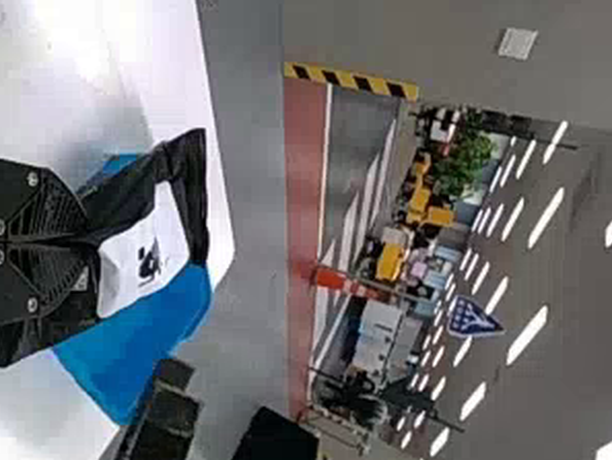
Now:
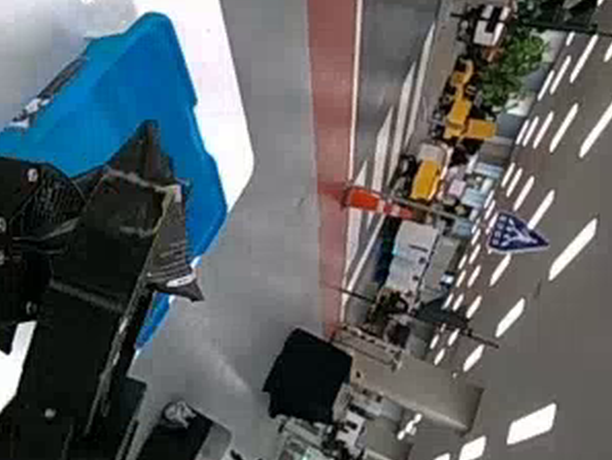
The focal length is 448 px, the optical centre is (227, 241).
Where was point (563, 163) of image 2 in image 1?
[513, 253]
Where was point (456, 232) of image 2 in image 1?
[419, 312]
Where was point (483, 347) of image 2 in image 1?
[448, 431]
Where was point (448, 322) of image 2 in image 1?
[414, 404]
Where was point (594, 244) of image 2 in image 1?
[545, 332]
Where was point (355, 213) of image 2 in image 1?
[322, 291]
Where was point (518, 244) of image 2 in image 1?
[476, 328]
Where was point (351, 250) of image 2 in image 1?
[318, 328]
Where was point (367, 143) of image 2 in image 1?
[335, 224]
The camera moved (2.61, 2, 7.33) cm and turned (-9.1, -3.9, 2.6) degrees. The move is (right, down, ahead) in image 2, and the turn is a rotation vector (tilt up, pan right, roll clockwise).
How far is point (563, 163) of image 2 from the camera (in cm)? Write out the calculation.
Match in image 1: (513, 253)
Lens distortion: small
Without the rotation = (513, 253) rotated by (9.1, 3.9, -2.6) degrees = (560, 166)
Shift in x = 560 - 563 = -3 px, too small to triangulate
Estimated depth ≈ 661.6 cm
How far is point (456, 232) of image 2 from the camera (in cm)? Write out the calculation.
Match in image 1: (419, 312)
Lens distortion: small
Without the rotation = (419, 312) rotated by (9.1, 3.9, -2.6) degrees = (455, 232)
Shift in x = 455 - 456 = -1 px, too small to triangulate
Estimated depth ≈ 911.8 cm
